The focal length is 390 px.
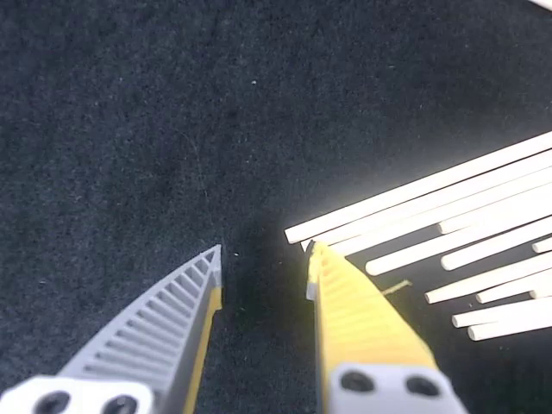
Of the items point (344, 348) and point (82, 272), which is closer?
point (344, 348)

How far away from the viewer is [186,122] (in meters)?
0.14

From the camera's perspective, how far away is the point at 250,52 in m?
0.14

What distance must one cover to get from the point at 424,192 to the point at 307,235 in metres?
0.05

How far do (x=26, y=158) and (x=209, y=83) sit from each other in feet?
0.23

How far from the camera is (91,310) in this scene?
139 millimetres

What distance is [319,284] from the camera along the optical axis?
0.384 feet

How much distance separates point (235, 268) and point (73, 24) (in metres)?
0.10

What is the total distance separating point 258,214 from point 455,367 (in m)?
0.10

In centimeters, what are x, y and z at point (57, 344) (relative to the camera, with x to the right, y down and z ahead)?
(-7.4, 5.0, 13.9)

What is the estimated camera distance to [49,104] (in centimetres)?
13.6

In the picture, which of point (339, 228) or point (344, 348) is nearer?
point (344, 348)

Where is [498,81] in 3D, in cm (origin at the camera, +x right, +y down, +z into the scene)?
(8.7, -4.5, 14.8)

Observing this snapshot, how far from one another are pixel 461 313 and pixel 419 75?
9.0cm

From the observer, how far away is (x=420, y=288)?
148mm

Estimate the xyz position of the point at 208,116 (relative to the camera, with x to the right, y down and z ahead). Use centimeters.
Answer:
(-2.1, -3.0, 14.0)

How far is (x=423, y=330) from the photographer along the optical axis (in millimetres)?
148

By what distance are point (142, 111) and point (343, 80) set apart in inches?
2.87

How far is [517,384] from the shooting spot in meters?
0.15

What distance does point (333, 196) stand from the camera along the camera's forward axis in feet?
0.47

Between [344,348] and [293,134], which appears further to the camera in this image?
[293,134]
